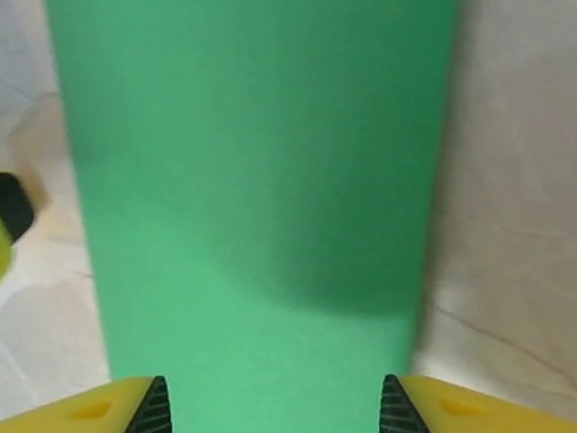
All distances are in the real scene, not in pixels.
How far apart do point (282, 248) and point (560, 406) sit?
51 mm

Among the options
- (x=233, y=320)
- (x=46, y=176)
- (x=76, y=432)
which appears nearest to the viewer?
(x=76, y=432)

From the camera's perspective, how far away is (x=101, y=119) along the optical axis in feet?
0.44

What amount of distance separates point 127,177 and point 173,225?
0.02m

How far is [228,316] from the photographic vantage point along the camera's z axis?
134 millimetres

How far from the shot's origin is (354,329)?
0.11m

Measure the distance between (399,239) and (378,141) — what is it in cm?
1.6

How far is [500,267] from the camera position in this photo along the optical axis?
90mm

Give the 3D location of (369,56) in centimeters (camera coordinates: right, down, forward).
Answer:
(1.2, -2.3, 8.8)

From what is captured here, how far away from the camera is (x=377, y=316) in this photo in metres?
0.11

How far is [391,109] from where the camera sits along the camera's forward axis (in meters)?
0.09

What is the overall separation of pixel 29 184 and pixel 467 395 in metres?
0.13

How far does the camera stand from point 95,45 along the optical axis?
0.414ft

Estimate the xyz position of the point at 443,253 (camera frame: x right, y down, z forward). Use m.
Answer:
(0.023, 0.005, 0.095)

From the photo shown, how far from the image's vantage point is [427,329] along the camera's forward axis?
0.338ft

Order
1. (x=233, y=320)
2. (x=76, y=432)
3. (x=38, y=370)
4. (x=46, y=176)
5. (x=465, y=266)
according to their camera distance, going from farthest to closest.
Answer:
(x=38, y=370) > (x=46, y=176) > (x=233, y=320) > (x=465, y=266) > (x=76, y=432)

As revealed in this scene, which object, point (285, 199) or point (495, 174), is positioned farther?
point (285, 199)

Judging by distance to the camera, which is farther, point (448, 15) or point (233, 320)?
point (233, 320)

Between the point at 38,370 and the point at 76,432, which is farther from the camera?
the point at 38,370

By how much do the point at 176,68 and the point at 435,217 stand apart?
0.180ft

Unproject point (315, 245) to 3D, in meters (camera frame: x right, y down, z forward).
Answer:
(0.005, 0.005, 0.110)

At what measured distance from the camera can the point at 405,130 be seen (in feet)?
0.29
